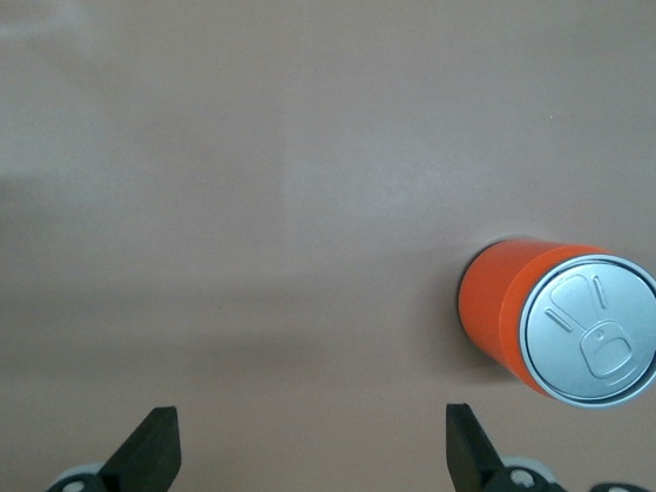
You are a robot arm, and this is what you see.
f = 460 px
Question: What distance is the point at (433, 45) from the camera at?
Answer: 0.643 m

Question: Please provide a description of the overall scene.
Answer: The photograph shows an orange can with a silver top standing on a plain, brownish-grey surface, towards the right side of the view. Two dark gripper fingers are visible along the bottom edge. The rest of the surface is empty, with soft shadows and faint reflections.

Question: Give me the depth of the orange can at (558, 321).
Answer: 0.465 m

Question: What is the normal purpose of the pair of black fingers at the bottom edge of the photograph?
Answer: They are normally used for grasping and holding objects.

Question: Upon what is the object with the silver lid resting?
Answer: On a plain, brownish-grey surface.

